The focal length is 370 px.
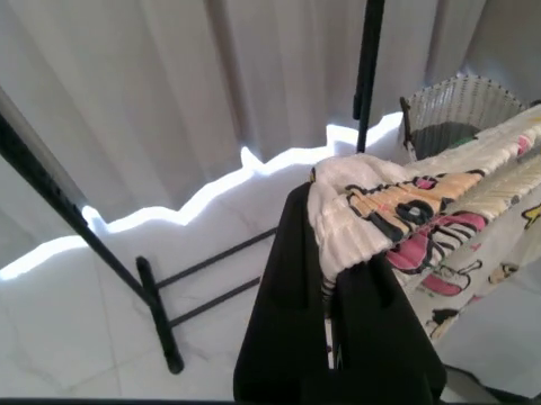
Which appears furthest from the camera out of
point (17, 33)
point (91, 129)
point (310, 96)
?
point (310, 96)

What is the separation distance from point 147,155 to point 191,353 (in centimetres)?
60.7

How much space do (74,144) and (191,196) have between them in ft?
1.346

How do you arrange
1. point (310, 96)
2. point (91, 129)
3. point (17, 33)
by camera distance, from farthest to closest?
point (310, 96) → point (91, 129) → point (17, 33)

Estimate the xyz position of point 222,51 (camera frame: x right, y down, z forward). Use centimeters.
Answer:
(-13.9, -44.0, 107.0)

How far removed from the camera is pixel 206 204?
135.5 centimetres

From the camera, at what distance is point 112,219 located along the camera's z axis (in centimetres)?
130.1

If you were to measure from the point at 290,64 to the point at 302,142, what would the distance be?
1.091 ft

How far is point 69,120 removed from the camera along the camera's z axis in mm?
1017

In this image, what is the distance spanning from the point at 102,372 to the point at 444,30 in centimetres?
163.3

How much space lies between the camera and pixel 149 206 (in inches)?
51.79

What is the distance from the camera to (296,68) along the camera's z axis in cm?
119.7

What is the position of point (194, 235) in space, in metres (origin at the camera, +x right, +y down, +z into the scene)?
(-0.262, 0.116, 1.280)

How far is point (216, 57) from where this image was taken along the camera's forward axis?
1.065 metres

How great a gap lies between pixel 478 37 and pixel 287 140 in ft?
3.066

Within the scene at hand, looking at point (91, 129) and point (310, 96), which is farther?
point (310, 96)

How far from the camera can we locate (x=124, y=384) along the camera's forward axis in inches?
39.85

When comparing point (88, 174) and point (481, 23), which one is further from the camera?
point (481, 23)

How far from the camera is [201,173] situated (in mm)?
1326

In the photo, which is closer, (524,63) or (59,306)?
(59,306)

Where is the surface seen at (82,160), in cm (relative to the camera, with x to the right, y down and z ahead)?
(-56.0, -12.6, 111.4)

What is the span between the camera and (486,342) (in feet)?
3.203

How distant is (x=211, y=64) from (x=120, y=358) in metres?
0.884
